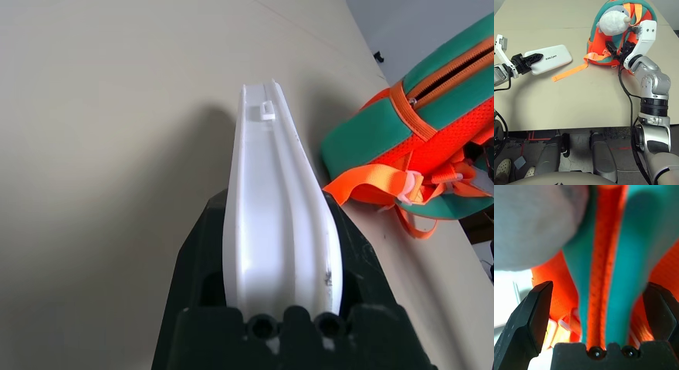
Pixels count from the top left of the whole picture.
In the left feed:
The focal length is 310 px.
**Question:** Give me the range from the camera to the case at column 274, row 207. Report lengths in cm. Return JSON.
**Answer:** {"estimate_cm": 8.5}

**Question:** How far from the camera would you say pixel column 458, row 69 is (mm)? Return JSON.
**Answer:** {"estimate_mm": 255}

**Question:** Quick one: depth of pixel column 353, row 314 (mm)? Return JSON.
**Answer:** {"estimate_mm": 64}

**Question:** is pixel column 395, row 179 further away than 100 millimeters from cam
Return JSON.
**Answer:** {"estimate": true}

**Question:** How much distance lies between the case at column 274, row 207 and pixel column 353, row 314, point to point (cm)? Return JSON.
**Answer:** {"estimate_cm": 3.4}

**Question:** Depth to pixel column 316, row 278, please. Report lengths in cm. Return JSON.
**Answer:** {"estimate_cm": 7.3}

